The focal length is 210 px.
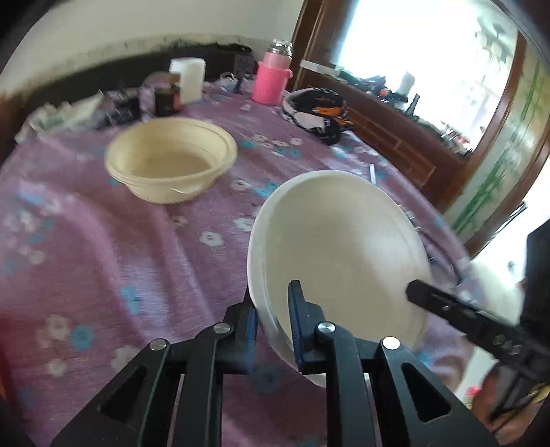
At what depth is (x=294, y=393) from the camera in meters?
0.12

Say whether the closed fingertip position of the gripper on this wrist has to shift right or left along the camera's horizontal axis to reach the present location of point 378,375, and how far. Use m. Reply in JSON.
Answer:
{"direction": "right", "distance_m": 0.038}

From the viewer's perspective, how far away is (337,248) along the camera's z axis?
169 millimetres

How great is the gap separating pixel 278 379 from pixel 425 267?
0.487 ft

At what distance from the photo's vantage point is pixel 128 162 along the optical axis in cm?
19.2

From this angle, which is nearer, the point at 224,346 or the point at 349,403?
the point at 349,403

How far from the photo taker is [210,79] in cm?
114.5

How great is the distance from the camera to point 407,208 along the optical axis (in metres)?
0.32

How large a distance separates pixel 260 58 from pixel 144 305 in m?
1.94

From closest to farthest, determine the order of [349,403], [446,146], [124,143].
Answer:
[349,403] → [124,143] → [446,146]

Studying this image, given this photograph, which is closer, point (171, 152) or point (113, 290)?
point (113, 290)

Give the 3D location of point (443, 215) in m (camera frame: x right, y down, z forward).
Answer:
(0.820, -0.077, 0.776)

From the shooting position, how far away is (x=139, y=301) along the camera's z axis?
127 mm

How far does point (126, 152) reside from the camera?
188mm

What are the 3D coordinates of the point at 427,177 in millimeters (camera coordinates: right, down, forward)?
(700, -249, 756)

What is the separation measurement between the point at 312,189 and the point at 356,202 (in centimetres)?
4.3

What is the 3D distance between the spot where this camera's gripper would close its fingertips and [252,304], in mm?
36

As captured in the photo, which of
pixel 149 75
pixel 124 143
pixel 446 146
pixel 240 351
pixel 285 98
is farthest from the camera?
pixel 149 75

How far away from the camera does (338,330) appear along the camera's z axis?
0.07m

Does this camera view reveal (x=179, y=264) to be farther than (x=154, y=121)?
No

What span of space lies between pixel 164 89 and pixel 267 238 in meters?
0.40

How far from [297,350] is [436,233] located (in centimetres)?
35.5

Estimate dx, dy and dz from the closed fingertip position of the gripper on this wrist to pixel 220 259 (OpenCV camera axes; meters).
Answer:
(-0.046, -0.011, 0.047)

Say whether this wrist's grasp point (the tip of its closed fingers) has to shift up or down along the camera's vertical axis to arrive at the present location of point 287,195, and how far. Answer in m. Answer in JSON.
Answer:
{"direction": "up", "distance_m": 0.058}

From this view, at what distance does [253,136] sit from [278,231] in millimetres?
261

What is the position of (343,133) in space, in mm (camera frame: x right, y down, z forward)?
(163, -229, 437)

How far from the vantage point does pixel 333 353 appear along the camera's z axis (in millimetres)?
63
